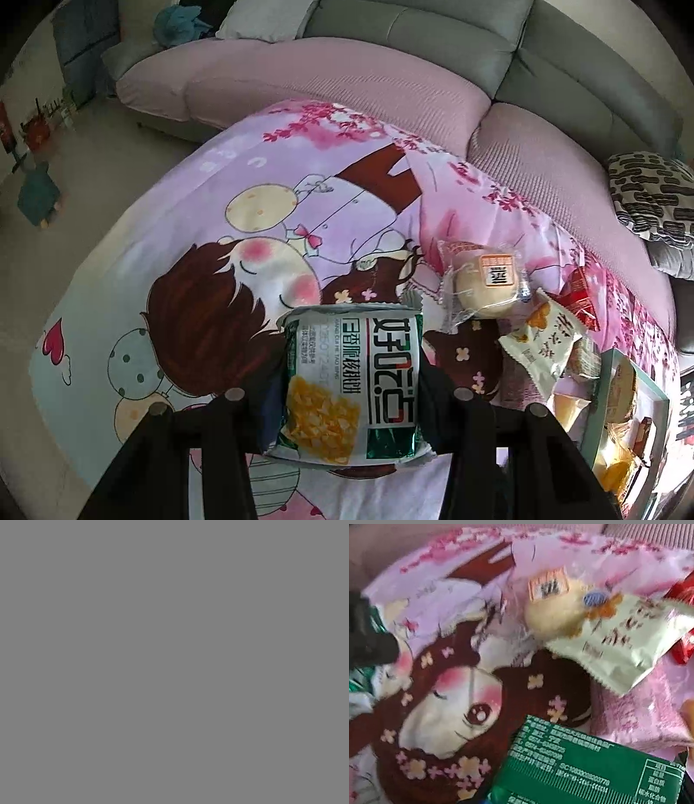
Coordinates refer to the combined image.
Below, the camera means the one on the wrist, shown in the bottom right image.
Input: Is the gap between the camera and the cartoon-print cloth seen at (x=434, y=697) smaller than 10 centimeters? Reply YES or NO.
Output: NO.
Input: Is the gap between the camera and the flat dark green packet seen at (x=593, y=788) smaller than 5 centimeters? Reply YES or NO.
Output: NO.
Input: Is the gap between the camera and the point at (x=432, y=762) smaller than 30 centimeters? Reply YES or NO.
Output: YES.
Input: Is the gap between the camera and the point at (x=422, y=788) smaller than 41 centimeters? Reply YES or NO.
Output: YES.
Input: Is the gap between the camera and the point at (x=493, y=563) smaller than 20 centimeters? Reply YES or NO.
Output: NO.
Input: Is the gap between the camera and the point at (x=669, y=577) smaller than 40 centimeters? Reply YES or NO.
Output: YES.
